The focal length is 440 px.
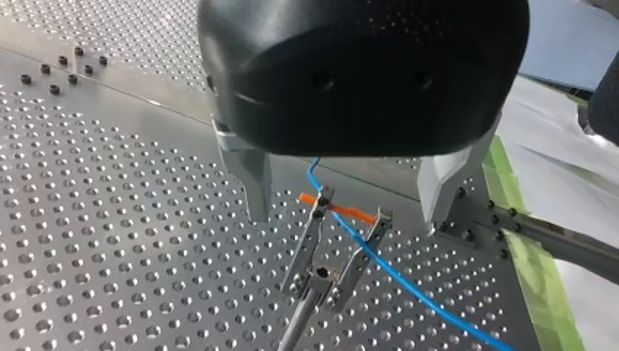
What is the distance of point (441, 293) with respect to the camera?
1.321 ft

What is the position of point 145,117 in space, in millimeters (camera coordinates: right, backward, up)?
(-178, -468, 75)

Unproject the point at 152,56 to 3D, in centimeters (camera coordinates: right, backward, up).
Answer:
(-21.0, -57.6, 17.2)

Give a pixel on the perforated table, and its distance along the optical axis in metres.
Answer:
[110, 220], 0.349 metres

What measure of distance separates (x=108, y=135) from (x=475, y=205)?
0.41m

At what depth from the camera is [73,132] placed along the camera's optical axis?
16.33 inches

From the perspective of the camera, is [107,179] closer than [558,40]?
Yes

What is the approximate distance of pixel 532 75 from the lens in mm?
1106

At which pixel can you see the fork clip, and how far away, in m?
(311,244), 0.194 m

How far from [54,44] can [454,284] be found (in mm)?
519

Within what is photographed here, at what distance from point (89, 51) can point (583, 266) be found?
63.3 centimetres

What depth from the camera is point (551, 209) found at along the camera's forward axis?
591mm

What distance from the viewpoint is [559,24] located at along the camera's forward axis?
1319mm

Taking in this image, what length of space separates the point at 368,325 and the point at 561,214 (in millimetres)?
381

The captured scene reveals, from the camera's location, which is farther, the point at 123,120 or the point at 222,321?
the point at 123,120

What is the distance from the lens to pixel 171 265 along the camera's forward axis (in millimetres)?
335

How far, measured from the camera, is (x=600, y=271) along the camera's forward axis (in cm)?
51.3

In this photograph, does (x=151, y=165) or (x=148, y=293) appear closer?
(x=148, y=293)

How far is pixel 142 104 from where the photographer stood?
19.10 inches
